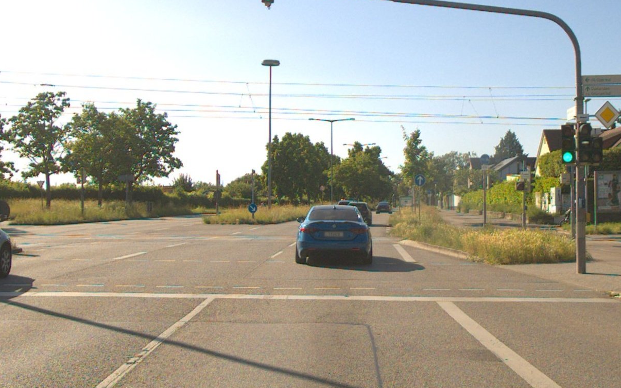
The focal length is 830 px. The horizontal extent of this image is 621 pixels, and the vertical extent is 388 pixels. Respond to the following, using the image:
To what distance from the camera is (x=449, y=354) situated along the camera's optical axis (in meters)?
8.23

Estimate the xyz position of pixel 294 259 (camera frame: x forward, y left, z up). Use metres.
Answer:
(21.28, 0.41, -1.60)

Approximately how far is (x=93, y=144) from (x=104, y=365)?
74.8 metres

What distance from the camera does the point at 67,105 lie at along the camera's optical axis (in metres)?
79.0

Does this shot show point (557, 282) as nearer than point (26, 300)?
No

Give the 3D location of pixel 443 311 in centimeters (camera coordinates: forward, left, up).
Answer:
(1175, -188, -159)

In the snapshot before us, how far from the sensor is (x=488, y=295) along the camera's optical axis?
45.0 ft

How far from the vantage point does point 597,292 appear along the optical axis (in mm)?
14155

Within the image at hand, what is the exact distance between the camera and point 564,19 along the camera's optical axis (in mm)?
17766

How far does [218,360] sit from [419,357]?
194 centimetres

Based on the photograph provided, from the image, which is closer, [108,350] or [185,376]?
[185,376]

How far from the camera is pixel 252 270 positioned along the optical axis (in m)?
17.7

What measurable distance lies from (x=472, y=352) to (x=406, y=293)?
5.61 m

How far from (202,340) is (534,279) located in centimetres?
951

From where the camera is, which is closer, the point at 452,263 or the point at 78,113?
the point at 452,263

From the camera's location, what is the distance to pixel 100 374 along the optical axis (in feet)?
23.5

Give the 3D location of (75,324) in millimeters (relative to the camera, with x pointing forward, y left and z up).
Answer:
(9969, 2792, -1486)

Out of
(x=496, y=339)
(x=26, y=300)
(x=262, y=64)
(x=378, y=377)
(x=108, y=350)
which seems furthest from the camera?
(x=262, y=64)

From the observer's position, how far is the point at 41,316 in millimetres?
10594

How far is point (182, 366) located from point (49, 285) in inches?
304

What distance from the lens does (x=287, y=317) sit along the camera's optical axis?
11.0m

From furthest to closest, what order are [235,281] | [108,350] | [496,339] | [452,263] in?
[452,263]
[235,281]
[496,339]
[108,350]

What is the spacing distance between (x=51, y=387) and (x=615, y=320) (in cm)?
743
